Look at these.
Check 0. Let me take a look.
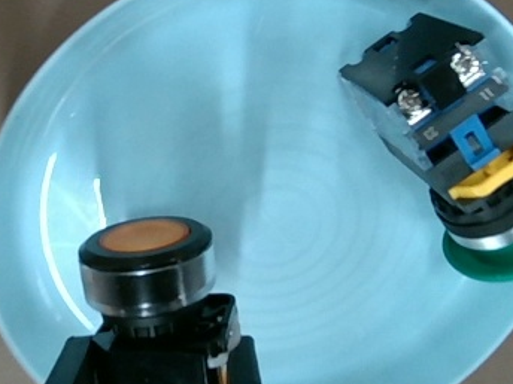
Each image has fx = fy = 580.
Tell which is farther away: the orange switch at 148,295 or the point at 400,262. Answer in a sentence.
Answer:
Looking at the orange switch at 148,295 and the point at 400,262, the one further back is the point at 400,262.
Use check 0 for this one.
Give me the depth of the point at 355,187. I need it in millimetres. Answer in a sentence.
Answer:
Looking through the camera, the point at 355,187 is about 197 millimetres away.
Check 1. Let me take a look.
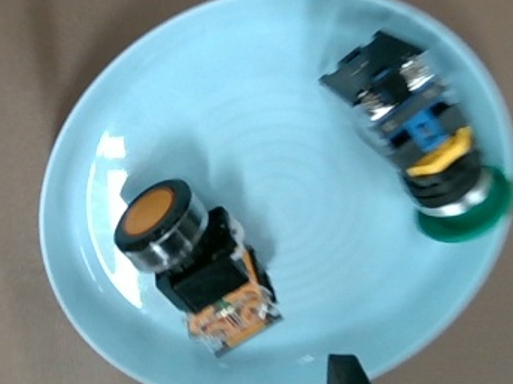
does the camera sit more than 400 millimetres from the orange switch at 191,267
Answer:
No.
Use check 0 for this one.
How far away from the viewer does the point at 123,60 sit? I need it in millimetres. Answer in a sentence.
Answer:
The range from the camera to the point at 123,60 is 159 millimetres.
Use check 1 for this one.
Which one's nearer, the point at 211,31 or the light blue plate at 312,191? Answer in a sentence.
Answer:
Measured from the camera, the closer of the point at 211,31 and the light blue plate at 312,191 is the point at 211,31.
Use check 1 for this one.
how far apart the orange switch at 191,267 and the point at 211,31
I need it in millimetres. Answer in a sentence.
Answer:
The distance separating the orange switch at 191,267 and the point at 211,31 is roughly 86 millimetres.
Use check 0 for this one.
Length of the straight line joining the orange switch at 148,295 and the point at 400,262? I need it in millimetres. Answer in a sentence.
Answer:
Between the orange switch at 148,295 and the point at 400,262, the distance is 111 millimetres.
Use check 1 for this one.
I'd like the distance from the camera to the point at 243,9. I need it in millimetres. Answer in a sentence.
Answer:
The distance from the camera to the point at 243,9 is 192 millimetres.
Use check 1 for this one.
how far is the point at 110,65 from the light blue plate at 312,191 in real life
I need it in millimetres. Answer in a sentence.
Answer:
The actual distance between the light blue plate at 312,191 and the point at 110,65 is close to 100 millimetres.
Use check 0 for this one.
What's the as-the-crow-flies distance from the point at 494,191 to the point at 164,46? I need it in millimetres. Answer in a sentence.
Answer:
The point at 164,46 lies at a distance from the point at 494,191 of about 101 millimetres.
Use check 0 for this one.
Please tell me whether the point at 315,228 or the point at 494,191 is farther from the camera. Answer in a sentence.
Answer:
Given the point at 315,228 and the point at 494,191, the farther one from the lens is the point at 315,228.
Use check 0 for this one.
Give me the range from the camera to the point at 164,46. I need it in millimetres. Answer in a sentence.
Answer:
The estimated depth of the point at 164,46 from the camera is 160 millimetres.
